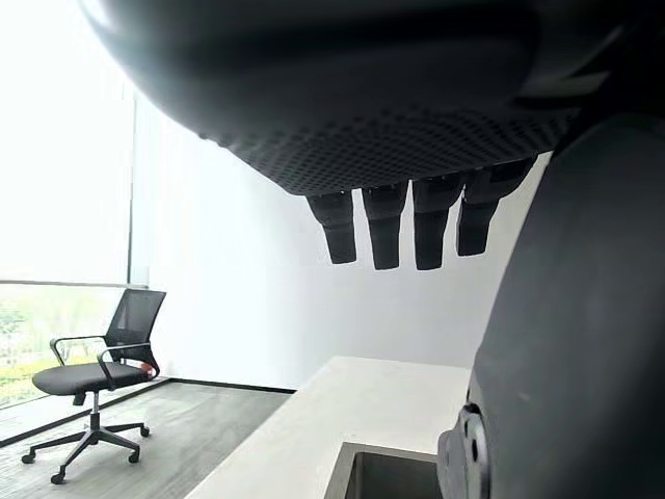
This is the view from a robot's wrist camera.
distance camera to the spot at pixel <280, 441> (millimeters): 459
depth to the spot at pixel <215, 409> (millimeters): 2051
larger camera distance the spot at pixel <175, 24> or the spot at pixel <365, 177>: spot at pixel <365, 177>
the spot at pixel <585, 21> depth value (millimeters): 42
more distant of the spot at pixel <140, 428> / the spot at pixel <552, 279>: spot at pixel <140, 428>
measured distance the spot at pixel <552, 279> to the spot at pixel <365, 177> (millimeters): 46
the spot at pixel <140, 428>–the spot at pixel <175, 24> distance (millimeters): 2138
Euclidean distance the spot at pixel <280, 441> to the spot at pixel <215, 409> (millimeters): 1898
